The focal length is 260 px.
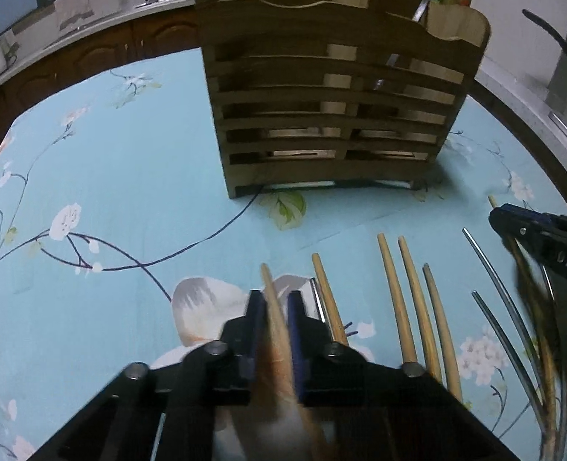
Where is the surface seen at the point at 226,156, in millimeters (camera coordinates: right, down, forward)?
(-31, -41, 138)

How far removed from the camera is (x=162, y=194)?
162mm

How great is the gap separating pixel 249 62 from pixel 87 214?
0.488ft

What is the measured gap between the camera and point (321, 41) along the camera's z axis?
0.090 m

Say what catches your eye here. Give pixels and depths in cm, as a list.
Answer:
- bench (115, 191): 16.2 cm

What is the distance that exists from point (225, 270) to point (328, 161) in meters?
0.086

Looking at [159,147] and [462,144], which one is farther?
[462,144]

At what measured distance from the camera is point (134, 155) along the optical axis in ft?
0.604

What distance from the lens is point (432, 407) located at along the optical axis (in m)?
0.048

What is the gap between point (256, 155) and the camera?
5.66 inches

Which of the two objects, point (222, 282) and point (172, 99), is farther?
point (172, 99)

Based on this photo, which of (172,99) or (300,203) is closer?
(300,203)

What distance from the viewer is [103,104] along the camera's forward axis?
0.239 m

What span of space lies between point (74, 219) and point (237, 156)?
5.12 inches

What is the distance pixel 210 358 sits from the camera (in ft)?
0.225

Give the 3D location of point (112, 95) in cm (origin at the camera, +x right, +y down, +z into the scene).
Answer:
(-21.5, -17.3, 25.1)

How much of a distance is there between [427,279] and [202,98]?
253 millimetres

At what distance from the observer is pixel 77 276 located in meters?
0.123
